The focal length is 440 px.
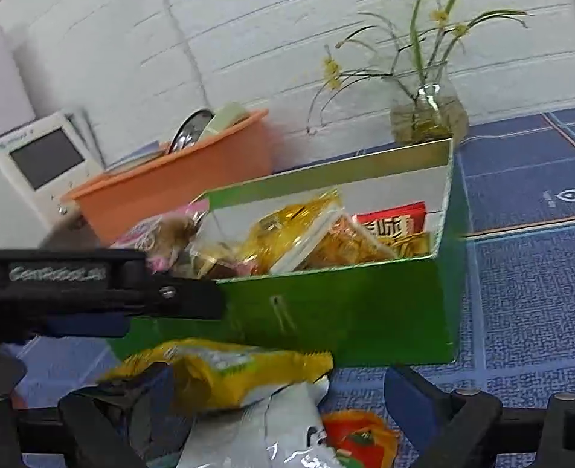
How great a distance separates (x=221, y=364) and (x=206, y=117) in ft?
1.662

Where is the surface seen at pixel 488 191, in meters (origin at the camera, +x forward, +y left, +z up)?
(0.424, -0.204, 0.045)

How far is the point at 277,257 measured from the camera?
284mm

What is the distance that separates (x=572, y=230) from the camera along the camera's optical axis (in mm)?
302

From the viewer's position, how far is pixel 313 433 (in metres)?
0.167

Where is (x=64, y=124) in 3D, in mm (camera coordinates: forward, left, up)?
(878, 484, 243)

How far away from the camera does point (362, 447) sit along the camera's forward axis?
0.184 metres

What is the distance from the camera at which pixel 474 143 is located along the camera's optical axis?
59.2 cm

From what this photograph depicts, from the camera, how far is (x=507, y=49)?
0.608 m

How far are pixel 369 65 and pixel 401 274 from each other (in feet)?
1.853

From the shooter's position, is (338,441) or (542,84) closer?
(338,441)

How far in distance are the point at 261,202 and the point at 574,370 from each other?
35.5 centimetres

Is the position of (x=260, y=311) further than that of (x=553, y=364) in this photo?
Yes

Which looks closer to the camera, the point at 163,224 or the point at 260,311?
the point at 260,311

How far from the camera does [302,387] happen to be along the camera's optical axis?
21.7 centimetres

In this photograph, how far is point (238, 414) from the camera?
0.192m

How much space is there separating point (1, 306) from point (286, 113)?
0.688m

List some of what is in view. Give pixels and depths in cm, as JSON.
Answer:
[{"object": "white appliance", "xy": [8, 168], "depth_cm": 72.3}, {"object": "yellow packet", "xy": [231, 367], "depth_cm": 20.2}, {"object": "red packet", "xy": [391, 222], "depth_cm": 33.5}, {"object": "white packet", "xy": [261, 446], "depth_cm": 16.5}]
